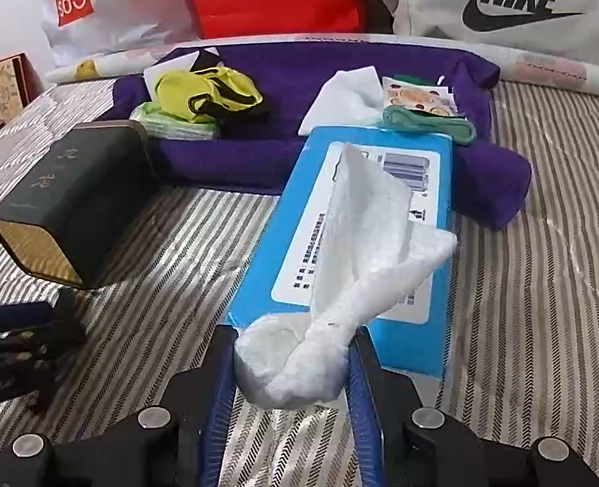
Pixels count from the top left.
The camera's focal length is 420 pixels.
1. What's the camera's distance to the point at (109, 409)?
Around 20.4 cm.
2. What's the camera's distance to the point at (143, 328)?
Around 24.0 cm.
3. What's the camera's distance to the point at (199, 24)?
Around 55.1 cm.
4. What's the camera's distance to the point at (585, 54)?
Around 35.7 cm.
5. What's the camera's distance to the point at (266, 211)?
Around 30.1 cm.
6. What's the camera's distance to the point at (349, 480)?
Around 16.9 cm.
